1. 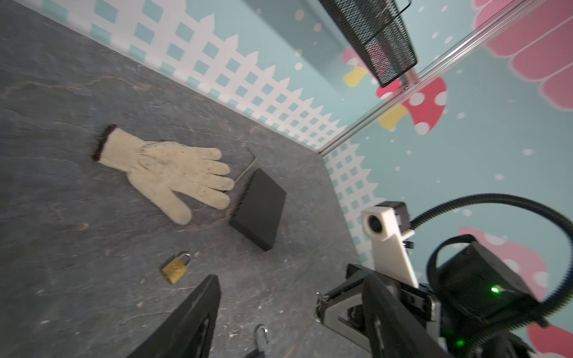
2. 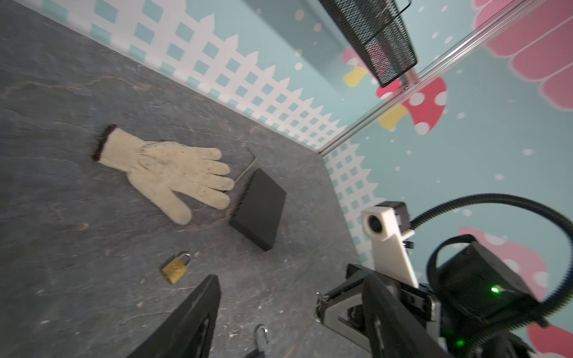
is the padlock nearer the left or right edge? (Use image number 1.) left
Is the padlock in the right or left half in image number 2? left
